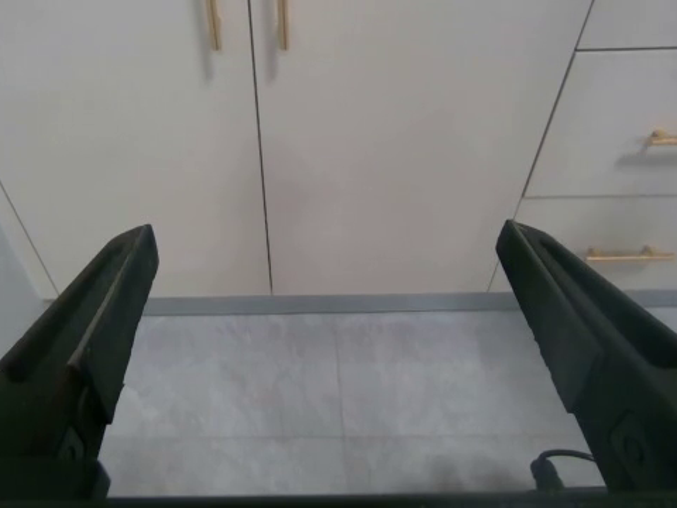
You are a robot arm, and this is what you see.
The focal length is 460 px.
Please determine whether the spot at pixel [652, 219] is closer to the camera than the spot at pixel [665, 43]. No
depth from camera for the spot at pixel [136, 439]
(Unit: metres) 0.783
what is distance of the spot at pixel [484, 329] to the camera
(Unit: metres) 0.996
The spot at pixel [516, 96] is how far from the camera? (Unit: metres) 0.638
